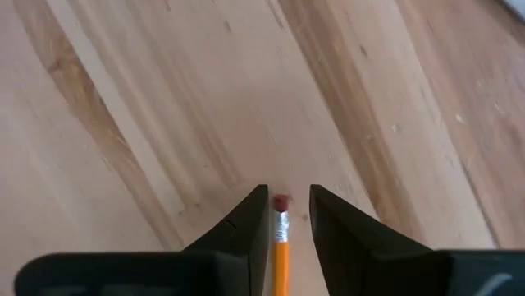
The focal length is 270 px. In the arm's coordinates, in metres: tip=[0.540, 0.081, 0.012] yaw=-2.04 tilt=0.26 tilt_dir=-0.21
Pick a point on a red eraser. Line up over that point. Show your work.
Red eraser: pixel (281, 198)
Where the gripper would land: (292, 189)
Error right in the image ≈ -0.004 m
Error up in the image ≈ -0.004 m
Image right, in the arm's axes = (cos(yaw), sin(yaw)) = (cos(-2.04), sin(-2.04)) = (-0.452, -0.892)
Image up, in the arm's axes = (-sin(yaw), cos(yaw)) = (0.892, -0.452)
Move = error right · image right + error up · image up = -0.004 · (-0.452, -0.892) + (-0.004) · (0.892, -0.452) = (-0.002, 0.005) m
Target = tip + move = (0.540, 0.081) + (-0.002, 0.005) = (0.538, 0.086) m
Length of the move = √((-0.002)² + 0.005²) = 0.005 m
Already lined up (within 0.02 m)? 0.005 < 0.02, so yes
